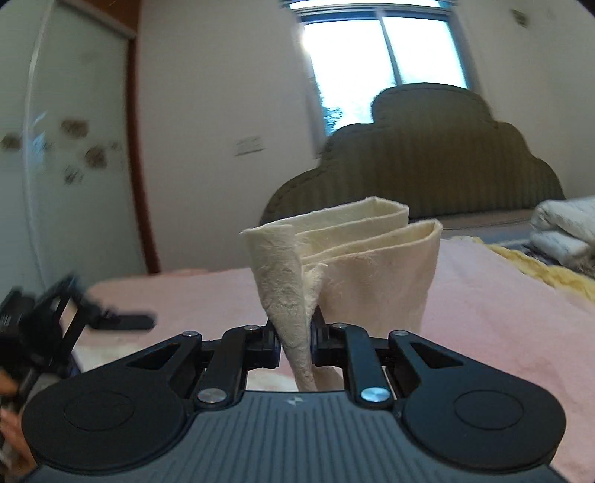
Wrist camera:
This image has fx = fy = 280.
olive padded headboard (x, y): (428, 156)
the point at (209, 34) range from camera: 1.33 metres
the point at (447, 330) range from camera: 0.31 metres
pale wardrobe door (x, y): (74, 130)
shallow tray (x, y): shallow tray not visible
